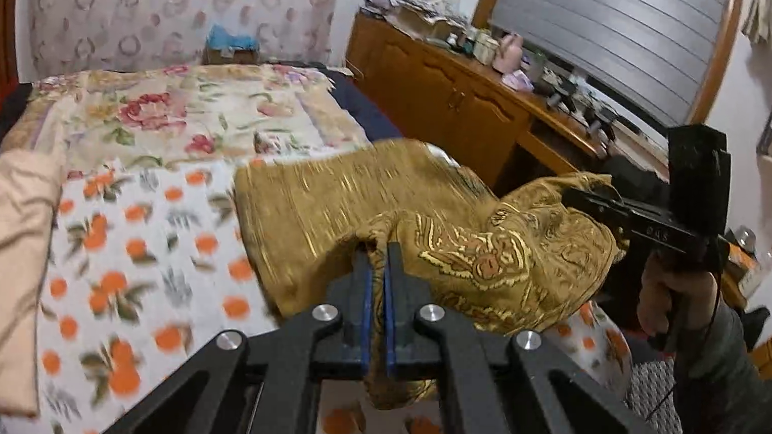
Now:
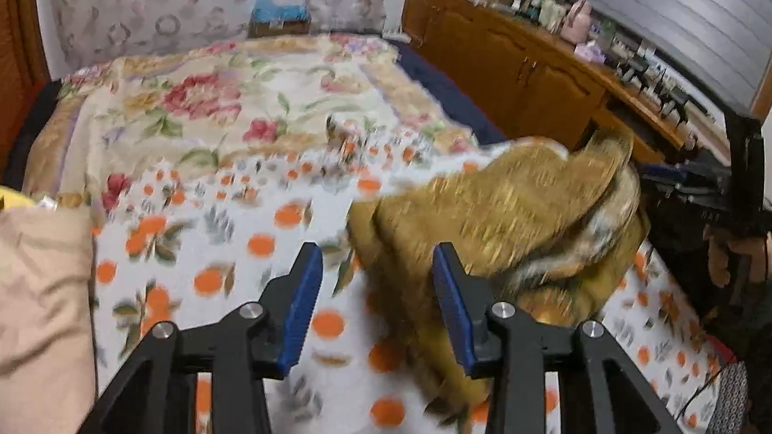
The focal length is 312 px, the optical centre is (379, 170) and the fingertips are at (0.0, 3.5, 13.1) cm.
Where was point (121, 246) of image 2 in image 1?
[80, 191]
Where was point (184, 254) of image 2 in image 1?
[123, 199]
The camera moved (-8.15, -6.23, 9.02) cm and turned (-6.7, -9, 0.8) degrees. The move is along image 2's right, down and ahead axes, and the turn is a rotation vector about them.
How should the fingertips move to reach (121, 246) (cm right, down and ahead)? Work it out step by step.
In image 1: (80, 191)
Lens distortion: too large to triangulate
Estimated depth ~ 18.0 cm
Right of the camera ~ -20.7 cm
Down from the camera ~ 6.1 cm
From the fingertips = (right, down, depth) - fingertips = (-20.7, 6.1, 18.0) - (0.0, 3.5, 13.1) = (-20.7, 2.6, 4.9) cm
If I closed now, would that point be between the fingertips? no
